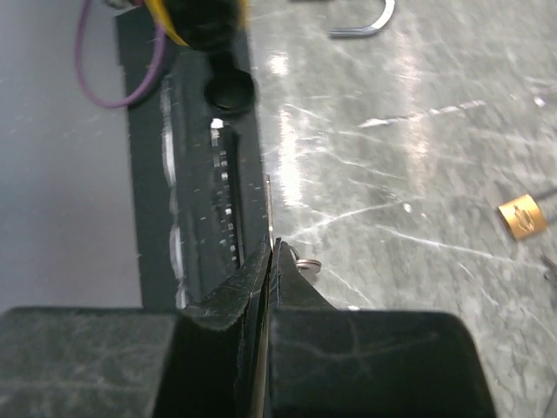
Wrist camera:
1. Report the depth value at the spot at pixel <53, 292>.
Estimated at 40.8 cm.
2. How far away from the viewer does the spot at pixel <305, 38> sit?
The depth is 35.5 cm.
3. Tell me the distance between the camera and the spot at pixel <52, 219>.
41.8 cm from the camera.
